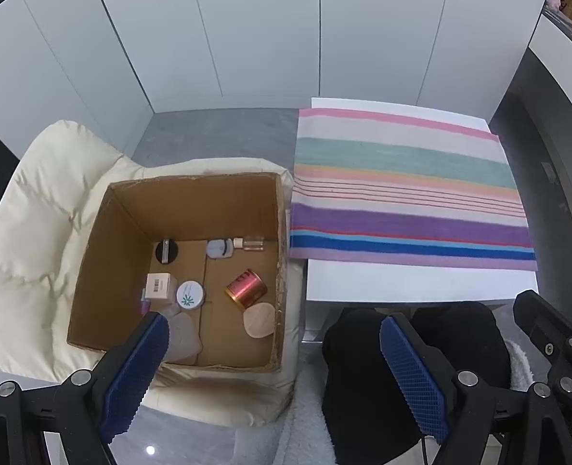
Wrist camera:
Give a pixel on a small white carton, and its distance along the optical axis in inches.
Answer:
(x=160, y=285), 20.6 inches
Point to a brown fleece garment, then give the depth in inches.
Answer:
I can't tell, because I don't see any brown fleece garment.
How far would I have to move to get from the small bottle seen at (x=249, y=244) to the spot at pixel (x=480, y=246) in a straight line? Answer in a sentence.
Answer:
A straight line from the small bottle seen at (x=249, y=244) to the spot at pixel (x=480, y=246) would be 19.6 inches long.
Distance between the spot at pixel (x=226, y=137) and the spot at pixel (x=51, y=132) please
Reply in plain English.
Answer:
Straight-line distance, the spot at pixel (x=226, y=137) to the spot at pixel (x=51, y=132): 37.0 inches.
